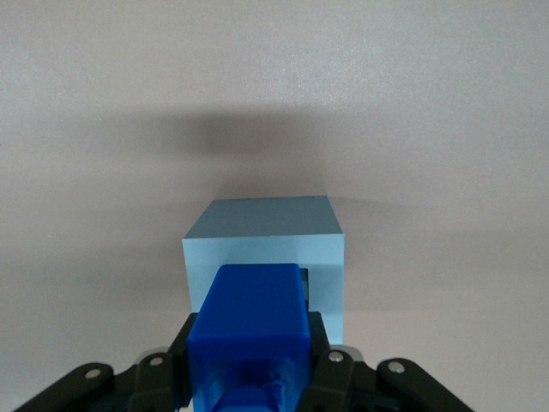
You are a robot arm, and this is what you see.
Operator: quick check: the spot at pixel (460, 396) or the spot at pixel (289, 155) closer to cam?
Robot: the spot at pixel (289, 155)
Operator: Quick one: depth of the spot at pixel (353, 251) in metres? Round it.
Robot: 0.27 m
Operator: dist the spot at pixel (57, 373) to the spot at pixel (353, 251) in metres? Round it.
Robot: 0.30 m
